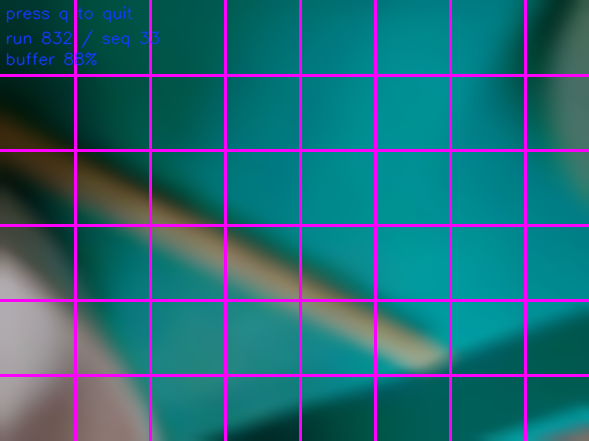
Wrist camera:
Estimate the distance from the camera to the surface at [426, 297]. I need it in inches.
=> 6.3
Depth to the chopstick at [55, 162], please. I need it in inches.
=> 5.1
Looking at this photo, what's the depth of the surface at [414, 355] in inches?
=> 6.4
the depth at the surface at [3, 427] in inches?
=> 5.7
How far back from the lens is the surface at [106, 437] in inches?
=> 5.2
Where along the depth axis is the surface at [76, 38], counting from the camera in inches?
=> 5.0
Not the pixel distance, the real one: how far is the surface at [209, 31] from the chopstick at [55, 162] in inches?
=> 1.4
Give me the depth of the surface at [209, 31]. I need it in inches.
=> 5.1
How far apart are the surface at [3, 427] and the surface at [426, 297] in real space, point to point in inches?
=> 3.5
